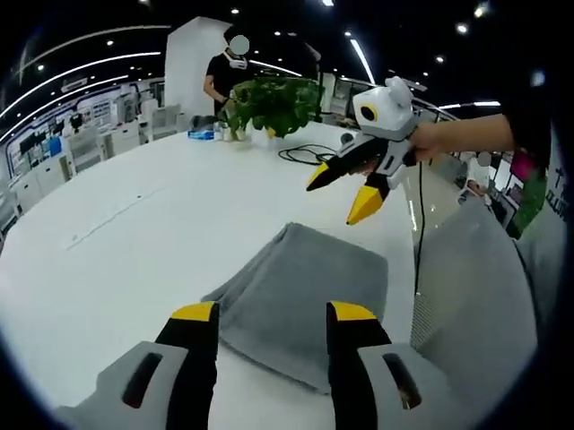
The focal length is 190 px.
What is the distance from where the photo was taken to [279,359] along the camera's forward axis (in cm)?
13.4

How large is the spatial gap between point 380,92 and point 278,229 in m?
0.270

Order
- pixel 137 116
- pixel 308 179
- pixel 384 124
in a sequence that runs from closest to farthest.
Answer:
pixel 384 124 → pixel 308 179 → pixel 137 116

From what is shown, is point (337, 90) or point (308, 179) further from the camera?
point (337, 90)

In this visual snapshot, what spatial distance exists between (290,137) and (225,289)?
2.928ft

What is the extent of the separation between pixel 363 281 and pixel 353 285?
15 mm

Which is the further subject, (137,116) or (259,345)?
(137,116)

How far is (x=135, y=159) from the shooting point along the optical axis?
1.950 feet

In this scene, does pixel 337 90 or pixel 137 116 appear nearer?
pixel 137 116

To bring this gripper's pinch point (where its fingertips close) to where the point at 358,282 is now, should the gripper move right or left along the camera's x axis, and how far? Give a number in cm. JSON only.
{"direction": "right", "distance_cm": 9.3}

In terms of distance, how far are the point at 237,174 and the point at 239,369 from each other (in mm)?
453

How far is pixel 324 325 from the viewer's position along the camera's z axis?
15.8cm

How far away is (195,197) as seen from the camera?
38.9cm

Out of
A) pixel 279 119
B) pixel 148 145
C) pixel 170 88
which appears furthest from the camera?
pixel 170 88

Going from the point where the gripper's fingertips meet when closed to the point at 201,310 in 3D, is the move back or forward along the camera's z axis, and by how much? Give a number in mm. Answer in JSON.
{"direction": "back", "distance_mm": 35}

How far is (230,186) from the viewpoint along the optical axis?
1.439 ft

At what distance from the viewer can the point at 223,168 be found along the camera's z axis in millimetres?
526

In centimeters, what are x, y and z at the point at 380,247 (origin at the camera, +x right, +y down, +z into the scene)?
(18.5, 5.5, 31.6)

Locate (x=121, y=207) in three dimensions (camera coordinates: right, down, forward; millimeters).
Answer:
(-375, -25, 331)

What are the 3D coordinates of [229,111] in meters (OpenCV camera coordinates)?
(-0.208, -0.427, 0.658)

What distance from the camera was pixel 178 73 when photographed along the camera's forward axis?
2.248 meters

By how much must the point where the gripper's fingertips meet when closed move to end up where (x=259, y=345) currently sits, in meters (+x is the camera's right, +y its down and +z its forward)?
(-0.017, 0.065, 0.019)

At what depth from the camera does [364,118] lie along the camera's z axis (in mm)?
216

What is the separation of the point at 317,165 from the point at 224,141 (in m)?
0.431

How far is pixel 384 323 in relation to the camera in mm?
194

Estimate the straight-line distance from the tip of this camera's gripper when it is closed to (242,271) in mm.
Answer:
105

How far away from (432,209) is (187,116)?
418.9 centimetres
